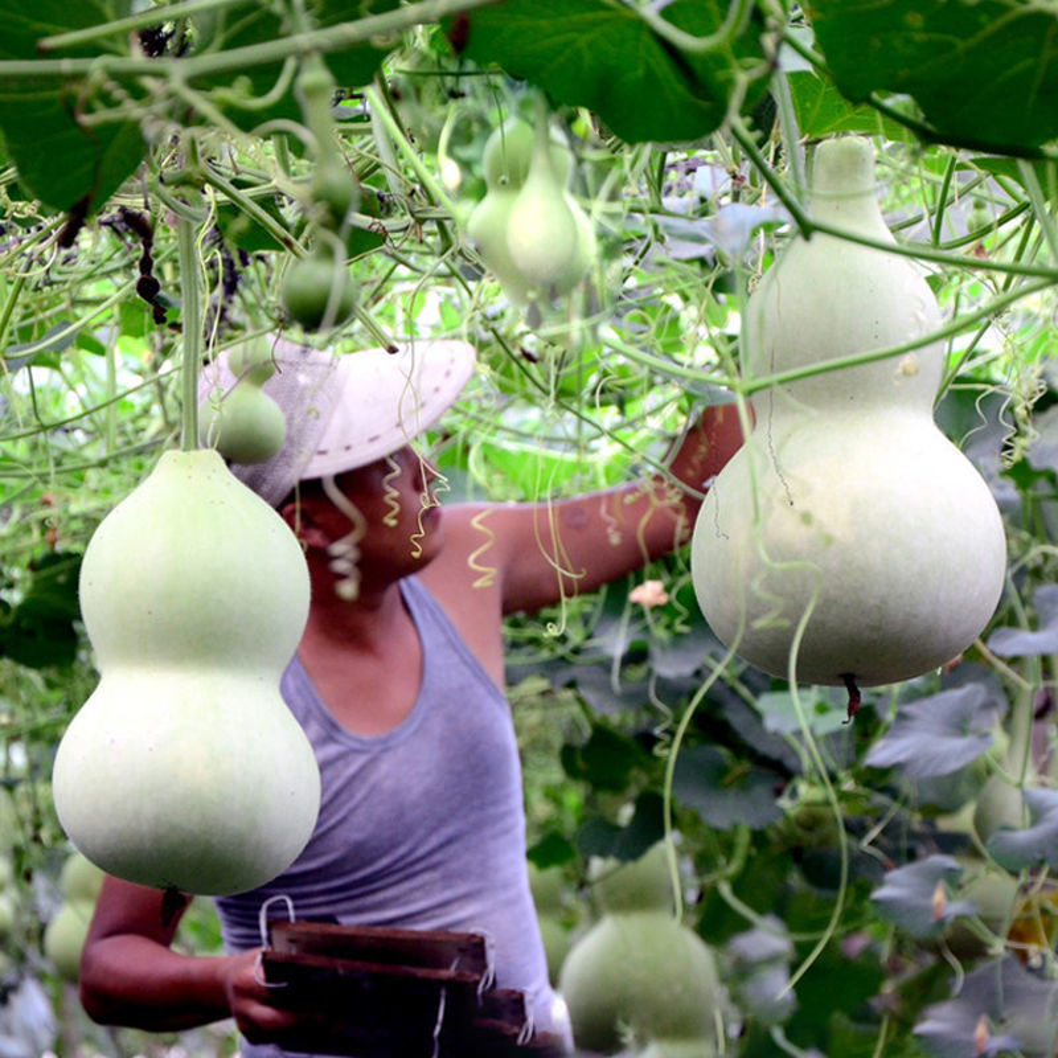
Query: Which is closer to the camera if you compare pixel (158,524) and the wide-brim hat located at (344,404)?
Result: Should be pixel (158,524).
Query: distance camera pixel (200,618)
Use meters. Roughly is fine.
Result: Approximately 1.73 meters.
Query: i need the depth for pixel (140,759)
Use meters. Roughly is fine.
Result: It's about 1.70 meters away.
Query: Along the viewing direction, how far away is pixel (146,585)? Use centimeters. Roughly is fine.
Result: 173 centimeters.
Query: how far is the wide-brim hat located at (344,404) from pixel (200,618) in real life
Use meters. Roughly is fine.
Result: Roughly 0.74 meters.
